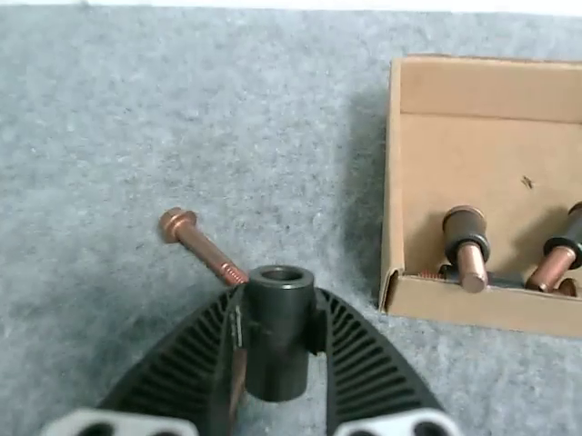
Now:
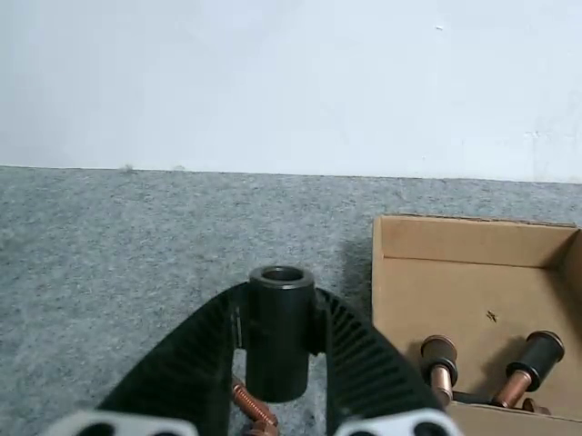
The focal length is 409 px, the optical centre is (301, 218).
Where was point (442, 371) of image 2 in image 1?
[473, 249]
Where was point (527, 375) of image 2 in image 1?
[571, 252]
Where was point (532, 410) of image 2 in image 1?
[574, 293]
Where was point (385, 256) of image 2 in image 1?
[402, 111]
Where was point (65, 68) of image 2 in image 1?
out of view
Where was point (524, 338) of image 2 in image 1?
[566, 209]
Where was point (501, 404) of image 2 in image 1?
[539, 287]
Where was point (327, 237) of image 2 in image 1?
[332, 89]
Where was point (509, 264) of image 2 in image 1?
[553, 119]
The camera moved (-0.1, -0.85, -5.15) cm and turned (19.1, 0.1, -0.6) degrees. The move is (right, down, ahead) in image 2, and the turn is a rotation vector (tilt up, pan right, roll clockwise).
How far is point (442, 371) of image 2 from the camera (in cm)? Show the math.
Same point in image 1: (473, 249)
Lens distortion: small
With the camera's turn undone = (473, 249) rotated by (-19.1, -0.1, 0.6) degrees = (486, 397)
Shift in x = 486 - 442 = 44 px
Pixels from centre = 486 - 301 = 185 px
Depth = (focal length * move right - pixels from centre * move ahead) / shift = (409 * (-0.1) - 185 * (-5.15)) / 44 = (-40.9 - (-952.75)) / 44 = 911.85 / 44 = 20.7 cm
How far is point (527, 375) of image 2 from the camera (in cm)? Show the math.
Same point in image 1: (571, 252)
Lens distortion: small
With the camera's turn undone = (571, 252) rotated by (-19.1, -0.1, 0.6) degrees = (593, 402)
Shift in x = 593 - 527 = 66 px
Pixels from centre = 593 - 301 = 292 px
Depth = (focal length * move right - pixels from centre * move ahead) / shift = (409 * (-0.1) - 292 * (-5.15)) / 66 = (-40.9 - (-1503.8)) / 66 = 1462.9 / 66 = 22.2 cm
